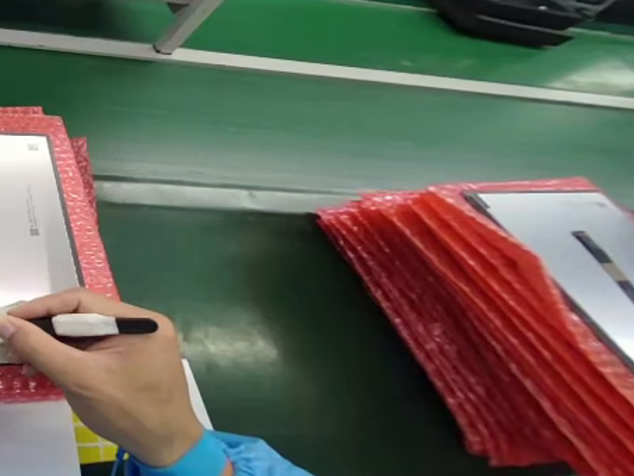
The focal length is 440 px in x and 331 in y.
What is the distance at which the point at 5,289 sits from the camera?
0.930 feet

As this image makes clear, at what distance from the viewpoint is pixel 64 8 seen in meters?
0.713

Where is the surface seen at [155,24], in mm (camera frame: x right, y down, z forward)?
(-178, -468, 778)

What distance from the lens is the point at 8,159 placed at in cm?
32.2

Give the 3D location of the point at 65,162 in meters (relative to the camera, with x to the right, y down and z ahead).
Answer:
(-0.158, -0.075, 0.363)

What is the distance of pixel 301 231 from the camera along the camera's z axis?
64.7 cm

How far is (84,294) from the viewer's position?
10.16 inches

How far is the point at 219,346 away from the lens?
49.2 centimetres

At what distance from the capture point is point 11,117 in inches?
13.52

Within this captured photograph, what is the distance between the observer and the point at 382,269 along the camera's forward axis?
63.1 centimetres

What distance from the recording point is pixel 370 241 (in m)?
0.632

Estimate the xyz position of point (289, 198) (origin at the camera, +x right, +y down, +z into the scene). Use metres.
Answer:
(-0.009, -0.058, 0.661)

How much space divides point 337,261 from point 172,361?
0.395m
